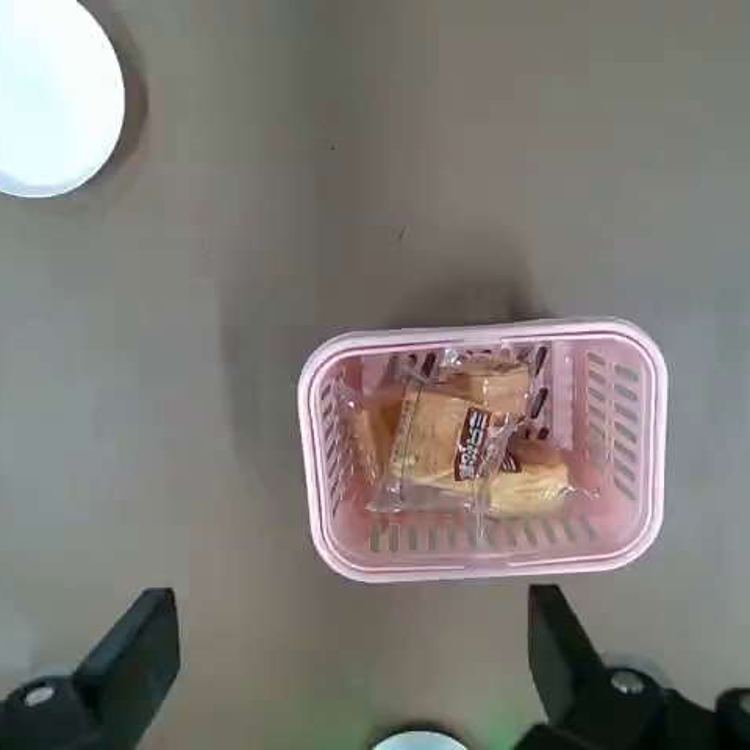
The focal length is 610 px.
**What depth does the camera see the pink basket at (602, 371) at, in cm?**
52.5cm.

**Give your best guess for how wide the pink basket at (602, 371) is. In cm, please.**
18.8cm.

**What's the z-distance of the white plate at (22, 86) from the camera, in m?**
0.556m.

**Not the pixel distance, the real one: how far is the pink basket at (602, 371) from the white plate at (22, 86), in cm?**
58.9cm.

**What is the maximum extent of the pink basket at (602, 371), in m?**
0.267m.

